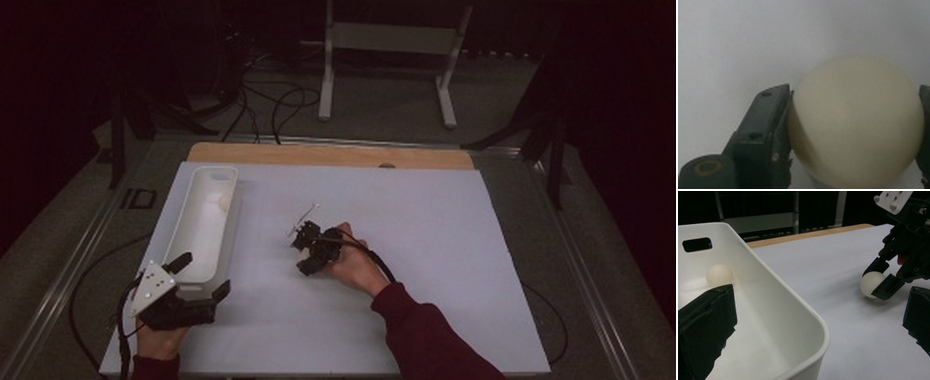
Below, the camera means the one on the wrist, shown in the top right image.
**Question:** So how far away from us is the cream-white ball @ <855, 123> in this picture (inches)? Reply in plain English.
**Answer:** The cream-white ball @ <855, 123> lies at roughly 2.8 inches from the camera.

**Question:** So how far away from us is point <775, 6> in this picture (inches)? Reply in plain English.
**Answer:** Point <775, 6> lies at roughly 5.3 inches from the camera.

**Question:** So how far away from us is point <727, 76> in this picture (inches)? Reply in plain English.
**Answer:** Point <727, 76> lies at roughly 5.2 inches from the camera.

